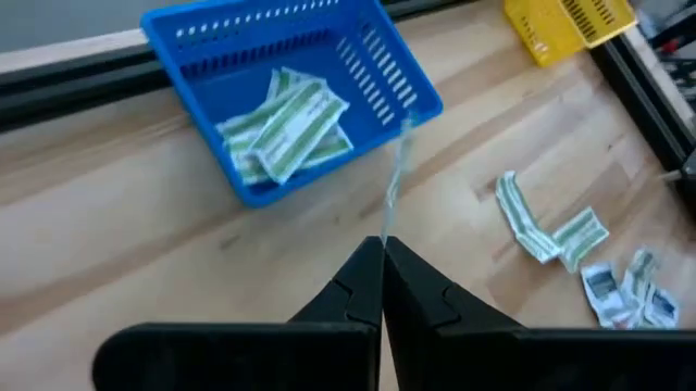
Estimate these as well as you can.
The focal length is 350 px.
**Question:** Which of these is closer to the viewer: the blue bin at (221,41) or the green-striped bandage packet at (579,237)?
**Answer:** blue bin

